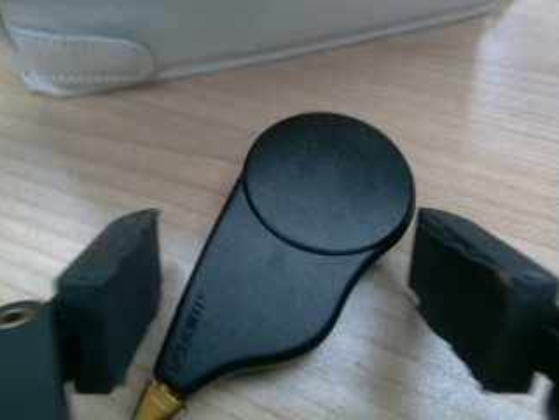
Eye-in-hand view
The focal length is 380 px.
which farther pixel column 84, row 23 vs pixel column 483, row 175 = pixel column 483, row 175
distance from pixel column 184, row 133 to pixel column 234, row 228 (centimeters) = 5.0
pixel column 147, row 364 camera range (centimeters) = 9.1
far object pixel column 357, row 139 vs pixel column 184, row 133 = pixel column 184, row 133
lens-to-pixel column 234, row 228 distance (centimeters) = 10.1
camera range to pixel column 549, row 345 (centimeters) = 6.5
